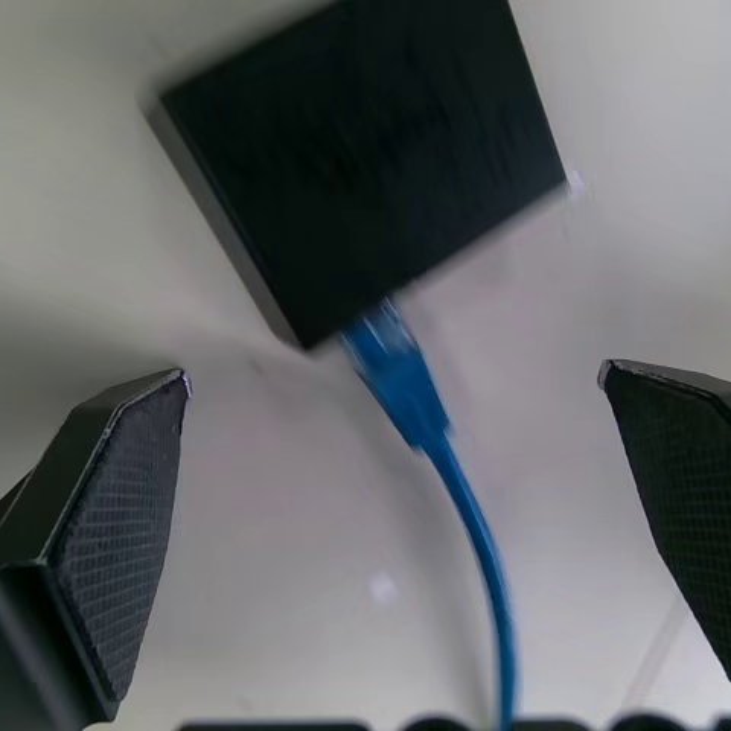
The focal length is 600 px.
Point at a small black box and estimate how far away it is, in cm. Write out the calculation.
Position in the image: (360, 154)
Edges: (214, 233), (523, 49)
Apparent size = √((523 − 214)² + (233 − 49)²) = 360 px
Real size ≈ 5.6 cm
Distance = focal length × real size / apparent size = 600 × 5.6 / 360 = 9.3 cm
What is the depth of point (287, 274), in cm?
8.7
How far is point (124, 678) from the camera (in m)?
0.070
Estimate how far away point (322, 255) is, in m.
0.089
